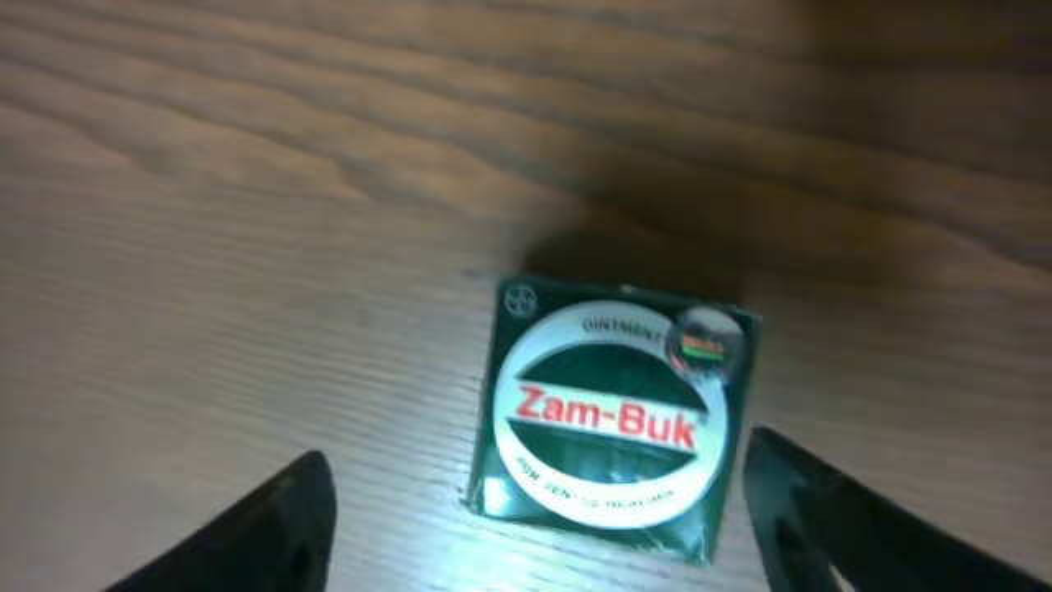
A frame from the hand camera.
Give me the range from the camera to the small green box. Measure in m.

0.127

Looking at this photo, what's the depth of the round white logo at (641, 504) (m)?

0.127

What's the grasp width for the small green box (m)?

0.060

